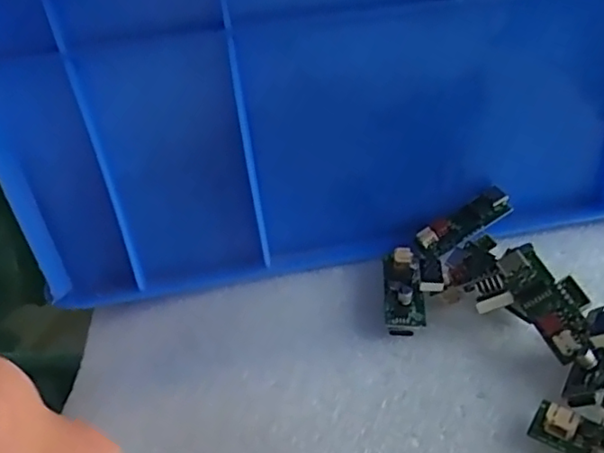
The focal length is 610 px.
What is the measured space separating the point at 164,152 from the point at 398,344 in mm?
106

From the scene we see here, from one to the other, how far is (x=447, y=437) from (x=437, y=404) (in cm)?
1.2

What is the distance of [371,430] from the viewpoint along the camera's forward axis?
0.182m

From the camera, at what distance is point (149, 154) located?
21.8cm

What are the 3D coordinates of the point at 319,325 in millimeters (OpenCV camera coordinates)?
(6, 36, 224)

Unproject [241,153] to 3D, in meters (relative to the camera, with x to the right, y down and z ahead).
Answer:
(-0.022, -0.026, 0.220)

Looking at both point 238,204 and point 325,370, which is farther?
point 238,204

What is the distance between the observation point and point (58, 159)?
0.705ft

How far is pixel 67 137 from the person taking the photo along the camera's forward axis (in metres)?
0.210

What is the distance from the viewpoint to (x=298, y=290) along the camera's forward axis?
0.240 m

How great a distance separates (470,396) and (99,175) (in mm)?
144

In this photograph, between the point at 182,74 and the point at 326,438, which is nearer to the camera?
the point at 326,438

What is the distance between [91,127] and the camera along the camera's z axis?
0.676ft

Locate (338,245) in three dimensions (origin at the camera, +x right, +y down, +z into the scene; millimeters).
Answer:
(15, 8, 254)

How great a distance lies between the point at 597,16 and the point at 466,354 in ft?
0.446

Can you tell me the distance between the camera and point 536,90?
0.927ft

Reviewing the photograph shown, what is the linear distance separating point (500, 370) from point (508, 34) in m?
0.129

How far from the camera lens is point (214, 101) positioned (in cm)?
20.9

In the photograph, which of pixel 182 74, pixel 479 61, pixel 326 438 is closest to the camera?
pixel 326 438

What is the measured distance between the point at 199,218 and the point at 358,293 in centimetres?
6.7

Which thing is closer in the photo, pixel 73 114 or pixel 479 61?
pixel 73 114

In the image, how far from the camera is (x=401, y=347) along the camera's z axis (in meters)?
0.209

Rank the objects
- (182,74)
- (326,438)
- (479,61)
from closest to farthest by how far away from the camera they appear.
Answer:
(326,438), (182,74), (479,61)
